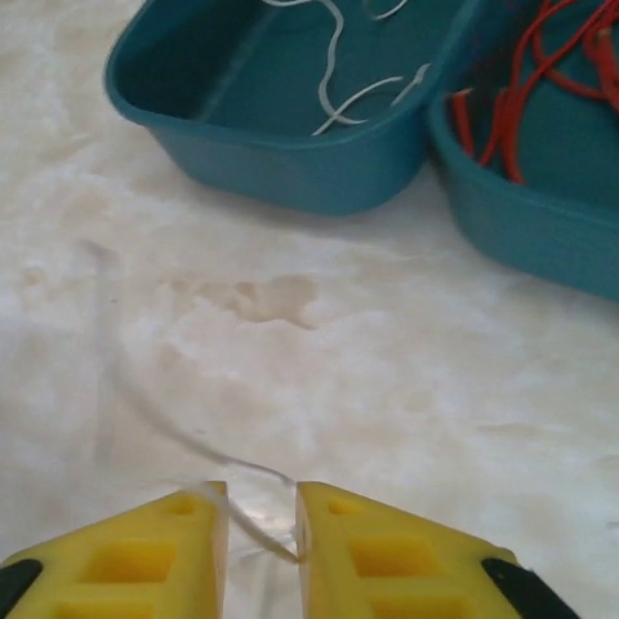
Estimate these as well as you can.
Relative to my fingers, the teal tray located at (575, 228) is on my right.
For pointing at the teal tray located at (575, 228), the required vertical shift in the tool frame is up.
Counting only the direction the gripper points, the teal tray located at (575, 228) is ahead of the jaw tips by 8 centimetres.
